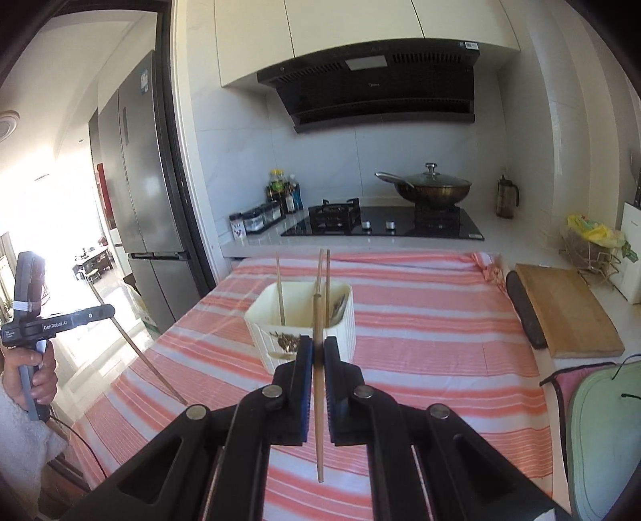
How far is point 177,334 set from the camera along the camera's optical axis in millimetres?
560

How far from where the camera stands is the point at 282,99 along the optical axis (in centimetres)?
92.9

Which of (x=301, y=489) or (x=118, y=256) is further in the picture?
(x=118, y=256)

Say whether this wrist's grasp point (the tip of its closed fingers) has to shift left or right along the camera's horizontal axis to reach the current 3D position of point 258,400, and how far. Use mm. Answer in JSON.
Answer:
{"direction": "left", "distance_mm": 20}

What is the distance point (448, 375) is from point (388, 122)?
1.127m

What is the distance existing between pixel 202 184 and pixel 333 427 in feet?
3.228

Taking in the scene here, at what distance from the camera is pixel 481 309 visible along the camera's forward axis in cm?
46.3

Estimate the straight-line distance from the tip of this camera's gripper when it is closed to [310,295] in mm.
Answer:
319

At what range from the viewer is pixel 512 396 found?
10.14 inches

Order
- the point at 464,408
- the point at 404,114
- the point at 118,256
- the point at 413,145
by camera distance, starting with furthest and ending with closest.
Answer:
1. the point at 118,256
2. the point at 413,145
3. the point at 404,114
4. the point at 464,408

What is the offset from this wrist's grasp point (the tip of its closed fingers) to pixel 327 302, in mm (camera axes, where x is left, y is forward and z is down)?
(-18, 292, 7)

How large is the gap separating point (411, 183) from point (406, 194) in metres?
0.078

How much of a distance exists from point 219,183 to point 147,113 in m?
0.527

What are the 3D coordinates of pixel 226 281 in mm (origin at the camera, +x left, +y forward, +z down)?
(304, 802, 13)

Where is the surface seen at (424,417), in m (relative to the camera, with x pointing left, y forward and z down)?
(-0.035, 0.065, 0.045)

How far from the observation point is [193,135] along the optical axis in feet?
2.443

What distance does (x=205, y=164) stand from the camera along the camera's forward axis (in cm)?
84.0

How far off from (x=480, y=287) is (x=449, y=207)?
39.4 cm

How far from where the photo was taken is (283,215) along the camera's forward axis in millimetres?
1221

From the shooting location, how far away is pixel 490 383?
29.9cm

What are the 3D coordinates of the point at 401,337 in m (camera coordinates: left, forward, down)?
(-0.165, 0.447, 0.117)

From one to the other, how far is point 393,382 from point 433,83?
1074 millimetres

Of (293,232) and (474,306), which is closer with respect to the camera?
(474,306)

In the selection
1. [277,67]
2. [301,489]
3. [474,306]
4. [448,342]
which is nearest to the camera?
[301,489]

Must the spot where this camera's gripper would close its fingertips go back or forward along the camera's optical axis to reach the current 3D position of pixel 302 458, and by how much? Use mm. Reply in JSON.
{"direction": "forward", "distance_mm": 139}

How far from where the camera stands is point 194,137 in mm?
754
